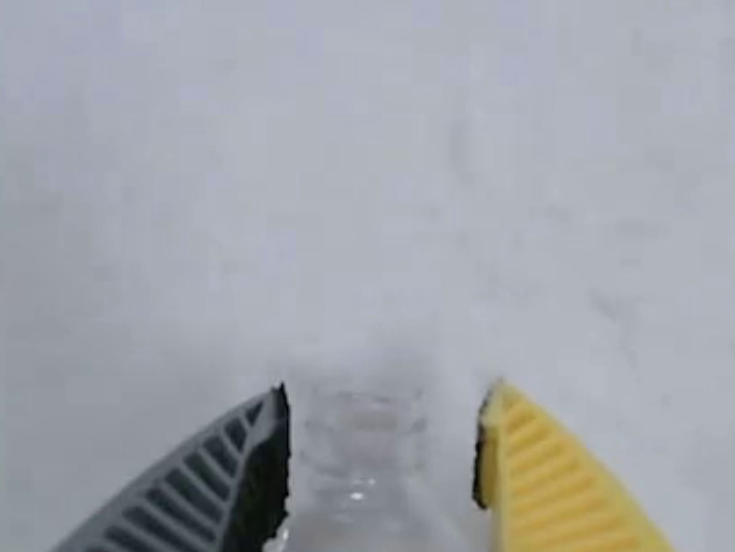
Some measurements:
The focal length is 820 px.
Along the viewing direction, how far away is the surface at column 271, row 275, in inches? Around 6.3 in.
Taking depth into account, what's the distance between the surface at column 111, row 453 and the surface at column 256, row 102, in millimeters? Approximately 82 mm.
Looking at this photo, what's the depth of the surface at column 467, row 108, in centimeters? 14.6 cm, roughly.
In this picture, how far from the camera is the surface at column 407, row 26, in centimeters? About 14.8 cm from the camera.
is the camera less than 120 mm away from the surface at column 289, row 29 No
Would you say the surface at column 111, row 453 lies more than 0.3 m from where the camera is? No
